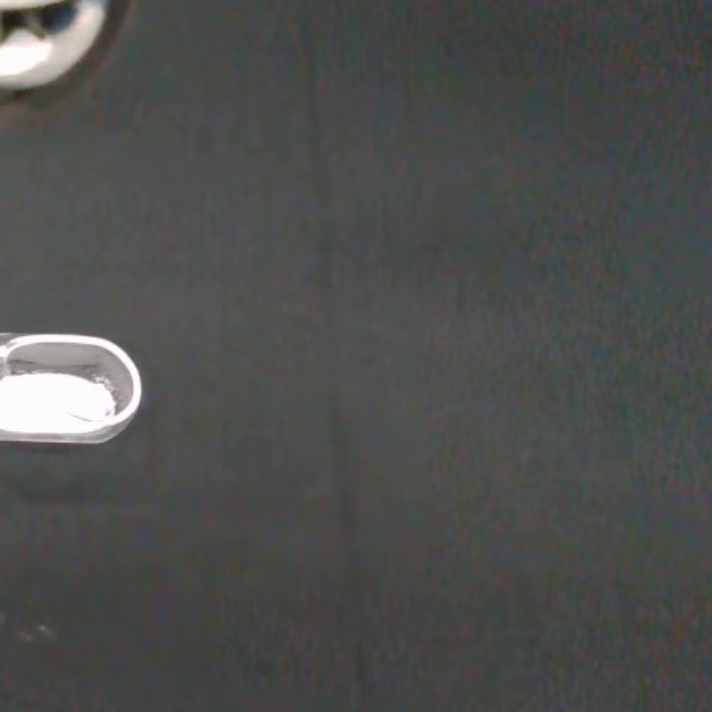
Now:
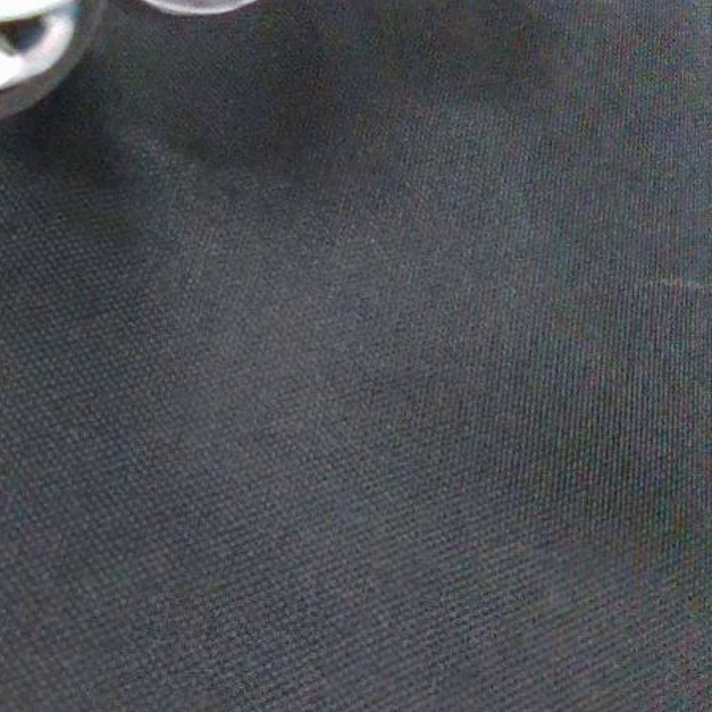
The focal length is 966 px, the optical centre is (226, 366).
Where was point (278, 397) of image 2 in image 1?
[181, 587]
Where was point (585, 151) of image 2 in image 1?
[283, 440]
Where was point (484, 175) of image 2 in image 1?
[243, 467]
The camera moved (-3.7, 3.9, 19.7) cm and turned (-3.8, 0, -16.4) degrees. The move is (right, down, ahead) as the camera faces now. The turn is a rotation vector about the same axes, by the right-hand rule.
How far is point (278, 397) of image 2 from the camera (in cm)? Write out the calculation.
Match in image 1: (181, 587)
Lens distortion: small
Corrected for the turn = (181, 587) rotated by (3.8, 0, 16.4) degrees = (131, 500)
Parallax in x = 131 − 278 = -147 px
Pixels from centre = 131 − 226 = -95 px
Depth = (focal length × move right − pixels from centre × move ahead) ÷ parallax = (966 × (-3.7) − (-95) × 19.7) ÷ (-147) = (-3574.2 − (-1871.5)) ÷ (-147) = -1702.7 ÷ (-147) = 11.6 cm
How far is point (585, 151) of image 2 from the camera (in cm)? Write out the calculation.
Match in image 1: (283, 440)
Lens distortion: small
Corrected for the turn = (283, 440) rotated by (3.8, 0, 16.4) degrees = (269, 390)
Parallax in x = 269 − 585 = -316 px
Pixels from centre = 269 − 226 = 43 px
Depth = (focal length × move right − pixels from centre × move ahead) ÷ parallax = (966 × (-3.7) − 43 × 19.7) ÷ (-316) = (-3574.2 − 847.1) ÷ (-316) = -4421.3 ÷ (-316) = 14.0 cm
